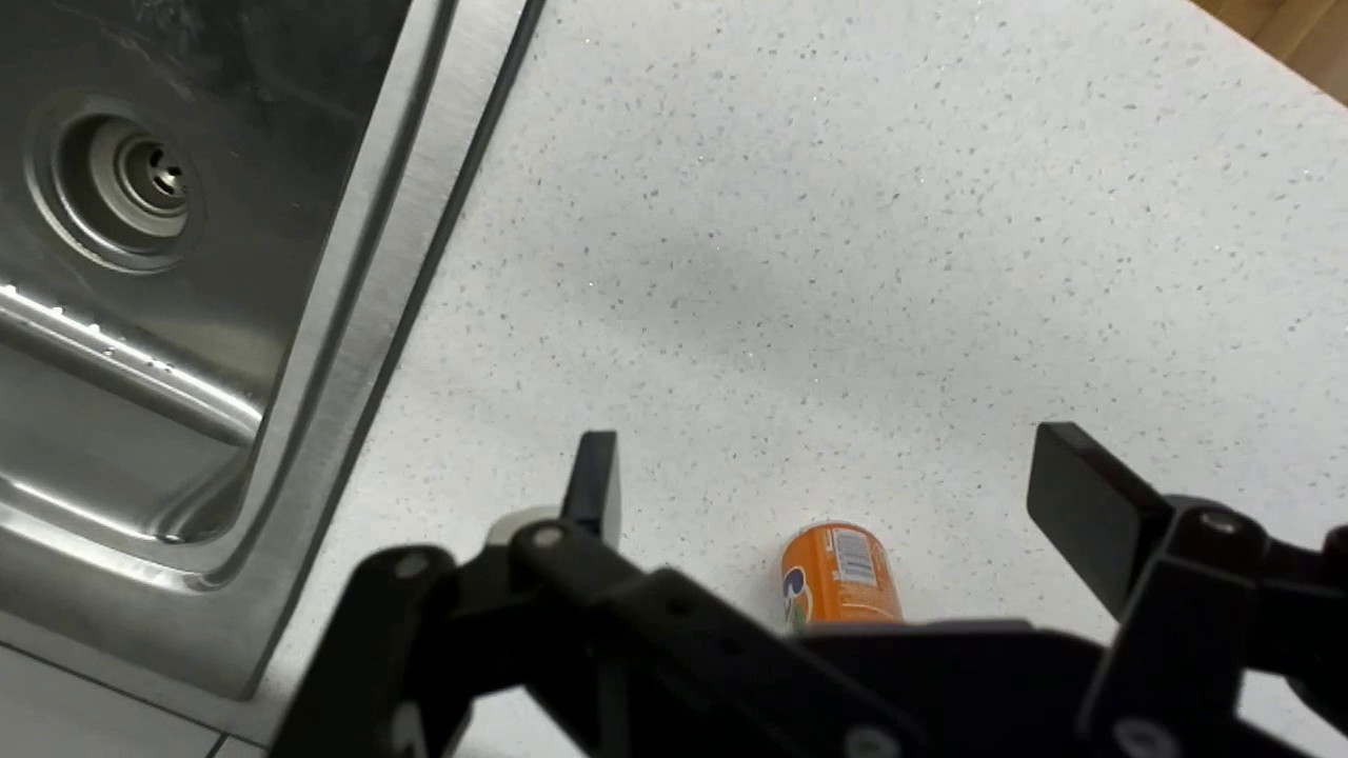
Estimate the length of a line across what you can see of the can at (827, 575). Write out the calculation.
True span ≈ 5.6 cm
Edges: (781, 579), (889, 570)
Span in the image = √((889 − 781)² + (579 − 570)²) = 108 px
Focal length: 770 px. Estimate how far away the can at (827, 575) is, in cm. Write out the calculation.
Distance = focal length × true span / span in the image = 770 × 5.6 / 108 = 39.9 cm
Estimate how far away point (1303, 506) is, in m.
0.400
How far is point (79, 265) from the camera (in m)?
0.512
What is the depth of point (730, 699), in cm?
7.7
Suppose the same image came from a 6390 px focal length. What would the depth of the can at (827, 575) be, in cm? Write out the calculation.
Distance = focal length × true span / span in the image = 6390 × 5.6 / 108 = 331.3 cm
